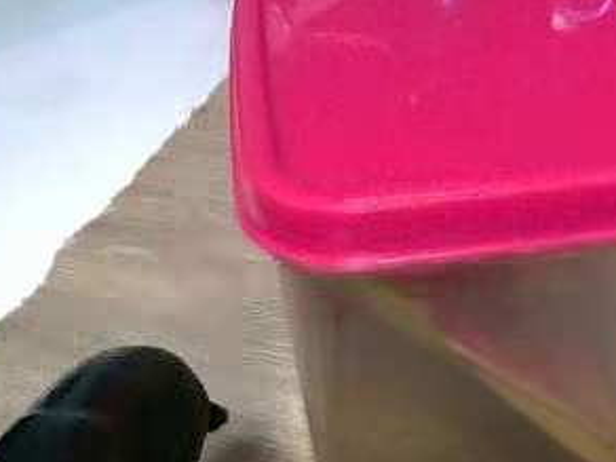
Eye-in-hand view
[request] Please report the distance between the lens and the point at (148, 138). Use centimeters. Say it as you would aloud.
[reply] twenty-three centimetres
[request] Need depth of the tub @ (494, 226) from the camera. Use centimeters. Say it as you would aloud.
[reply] eight centimetres
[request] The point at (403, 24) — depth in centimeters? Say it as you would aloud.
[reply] twelve centimetres
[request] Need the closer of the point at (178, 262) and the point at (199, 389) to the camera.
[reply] the point at (199, 389)
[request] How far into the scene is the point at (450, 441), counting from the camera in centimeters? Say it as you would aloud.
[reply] ten centimetres
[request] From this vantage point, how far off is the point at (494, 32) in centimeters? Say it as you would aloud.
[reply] twelve centimetres
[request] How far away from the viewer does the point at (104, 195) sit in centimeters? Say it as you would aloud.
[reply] twenty-one centimetres
